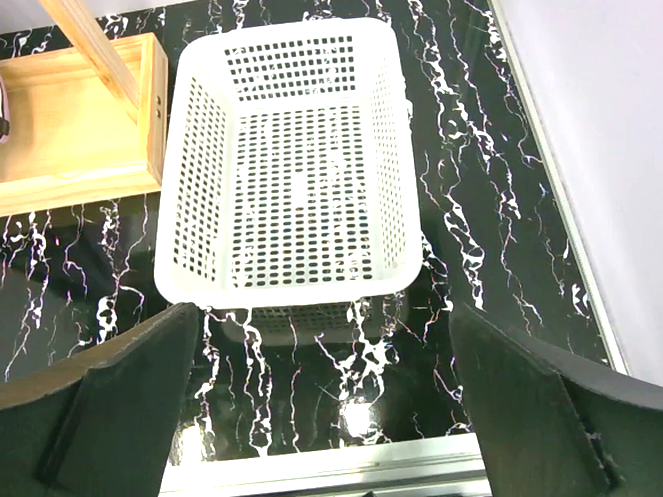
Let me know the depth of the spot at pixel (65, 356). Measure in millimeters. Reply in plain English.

It's roughly 529 millimeters from the lens.

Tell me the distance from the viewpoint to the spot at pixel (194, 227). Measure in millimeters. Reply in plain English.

I'd say 506 millimeters.

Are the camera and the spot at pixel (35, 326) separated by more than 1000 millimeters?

no

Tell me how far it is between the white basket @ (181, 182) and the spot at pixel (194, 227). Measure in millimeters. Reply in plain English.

Roughly 53 millimeters.

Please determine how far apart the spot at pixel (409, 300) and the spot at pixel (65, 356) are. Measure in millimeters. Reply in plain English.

It comes to 417 millimeters.

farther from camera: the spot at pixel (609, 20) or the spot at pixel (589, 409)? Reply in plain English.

The spot at pixel (609, 20).

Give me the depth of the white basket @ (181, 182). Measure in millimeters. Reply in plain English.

Roughly 497 millimeters from the viewpoint.

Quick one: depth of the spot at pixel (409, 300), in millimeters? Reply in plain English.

The spot at pixel (409, 300) sits about 517 millimeters away.

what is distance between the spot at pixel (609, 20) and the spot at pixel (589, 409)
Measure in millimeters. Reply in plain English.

511 millimeters or so.

